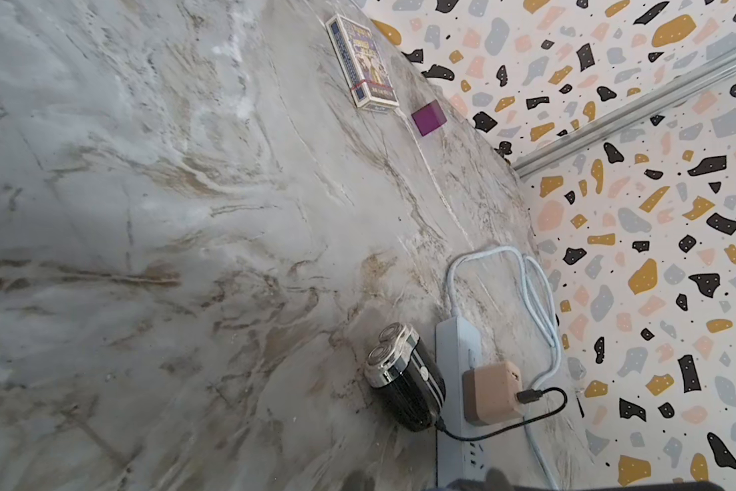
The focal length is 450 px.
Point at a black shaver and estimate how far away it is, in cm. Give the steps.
Location: (406, 379)
Edge pixels: (377, 394), (433, 363)
Size in pixels = √((433 − 377)² + (394 − 363)²) = 64 px
Real size ≈ 4.8 cm
Depth = focal length × real size ÷ size in pixels = 450 × 4.8 ÷ 64 = 33.8 cm
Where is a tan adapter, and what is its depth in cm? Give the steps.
Location: (489, 383)
Edge pixels: (463, 396), (523, 389)
Size in pixels = √((523 − 463)² + (396 − 389)²) = 60 px
Real size ≈ 5.0 cm
Depth = focal length × real size ÷ size in pixels = 450 × 5.0 ÷ 60 = 37.5 cm
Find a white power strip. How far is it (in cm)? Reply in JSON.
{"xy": [451, 334], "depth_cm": 41.6}
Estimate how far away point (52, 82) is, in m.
0.215
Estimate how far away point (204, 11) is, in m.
0.317
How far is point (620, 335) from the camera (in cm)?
77.3
